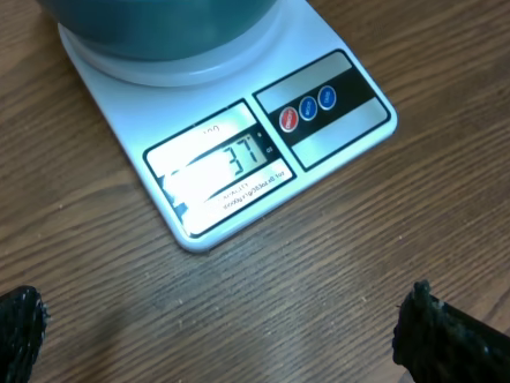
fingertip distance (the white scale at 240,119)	13.6 centimetres
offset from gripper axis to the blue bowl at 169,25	left 2.4 centimetres and up 6.0 centimetres
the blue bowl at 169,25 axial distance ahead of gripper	10.1 centimetres
